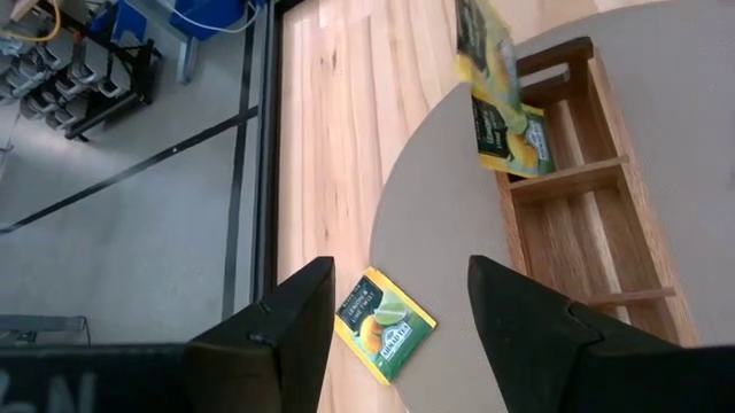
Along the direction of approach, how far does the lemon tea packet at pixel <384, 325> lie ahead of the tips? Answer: Approx. 0.156 metres.
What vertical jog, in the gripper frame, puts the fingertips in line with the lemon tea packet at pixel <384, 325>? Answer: Down 0.136 metres.
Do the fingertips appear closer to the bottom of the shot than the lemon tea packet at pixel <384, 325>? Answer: No.
